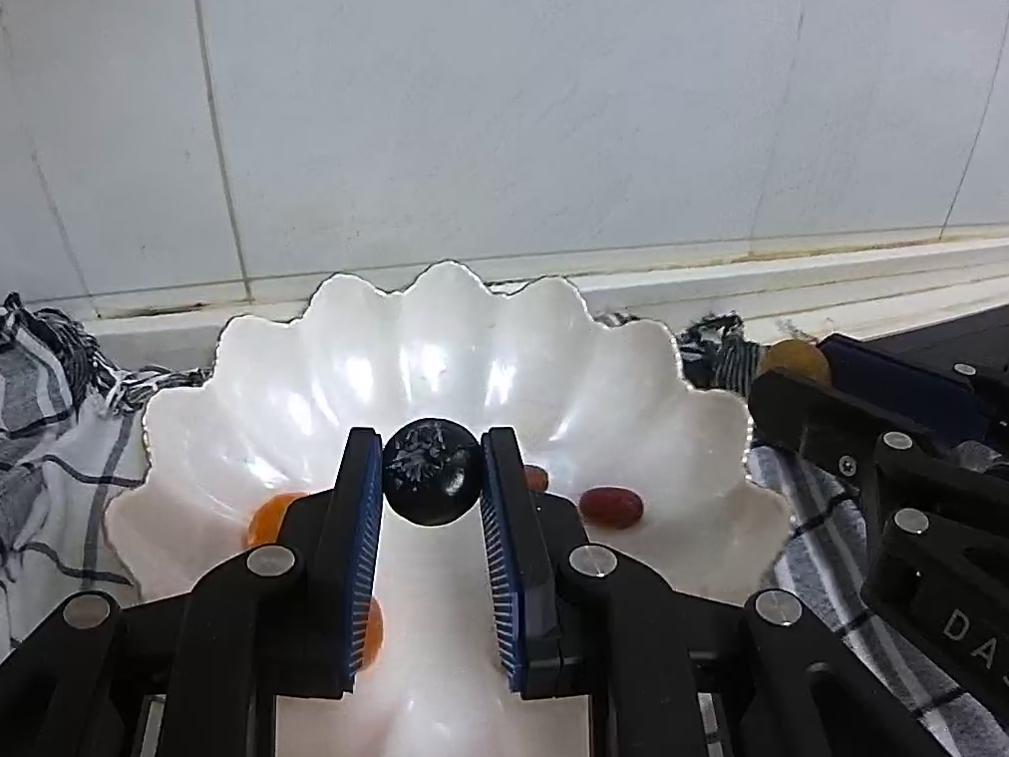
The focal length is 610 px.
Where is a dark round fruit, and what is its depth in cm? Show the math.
Position in the image: (434, 473)
Endpoints: (433, 419), (433, 525)
Apparent size = 525 - 419 = 106 px
Physical size ≈ 2.2 cm
Distance = focal length * physical size / apparent size = 610 * 2.2 / 106 = 12.7 cm
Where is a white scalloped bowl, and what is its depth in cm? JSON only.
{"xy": [428, 743], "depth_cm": 19.3}
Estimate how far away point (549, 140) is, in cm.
32.8
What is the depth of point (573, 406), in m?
0.329
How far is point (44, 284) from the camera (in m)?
0.333
